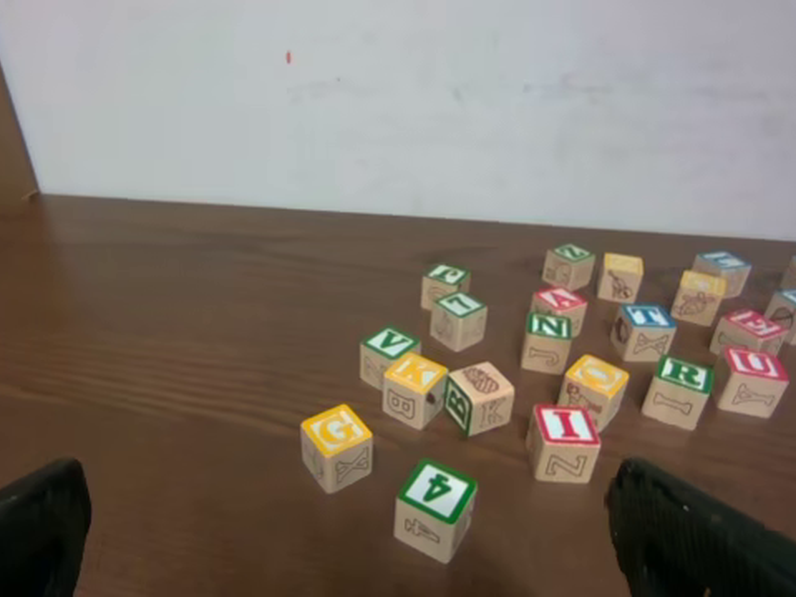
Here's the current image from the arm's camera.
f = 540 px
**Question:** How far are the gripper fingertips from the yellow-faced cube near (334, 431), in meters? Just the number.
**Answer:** 0.199

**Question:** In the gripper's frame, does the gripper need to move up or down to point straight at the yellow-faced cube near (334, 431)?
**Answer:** down

